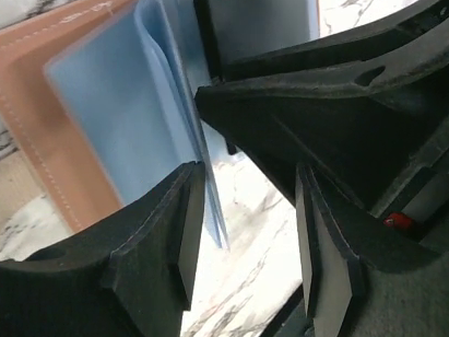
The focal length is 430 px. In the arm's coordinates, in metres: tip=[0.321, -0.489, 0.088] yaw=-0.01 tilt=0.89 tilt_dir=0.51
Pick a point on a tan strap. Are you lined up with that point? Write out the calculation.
Tan strap: at (7, 186)
Spot straight below the gripper: (149, 115)
Offset right in the picture ≈ -0.059 m
Offset up in the picture ≈ -0.009 m
Picture right, in the arm's axes = (cos(yaw), sin(yaw)) = (cos(-0.01), sin(-0.01)) = (1.000, -0.010)
Picture up, in the arm's axes = (-sin(yaw), cos(yaw)) = (0.010, 1.000)
Move = offset right · picture right + offset up · picture up = -0.059 · (1.000, -0.010) + (-0.009) · (0.010, 1.000) = (-0.059, -0.008) m
Target = tip + move = (0.321, -0.489) + (-0.059, -0.008) = (0.262, -0.497) m
Distance to move = √((-0.059)² + (-0.008)²) = 0.060 m
Lined up (within 0.02 m)? 0.060 ≥ 0.02, so no
